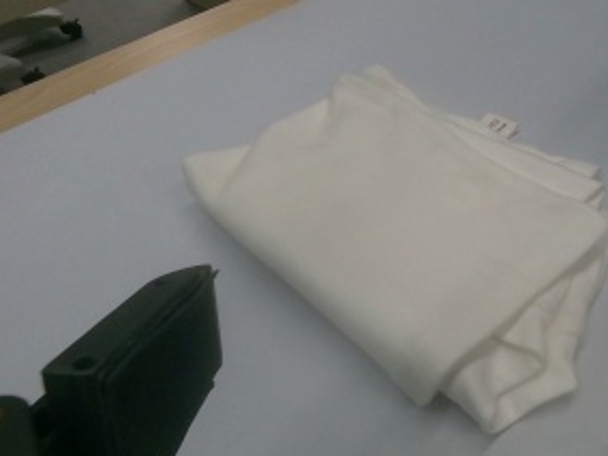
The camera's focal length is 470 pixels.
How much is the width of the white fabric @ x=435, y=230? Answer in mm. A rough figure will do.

191 millimetres

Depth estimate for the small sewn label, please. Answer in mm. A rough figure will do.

280 millimetres

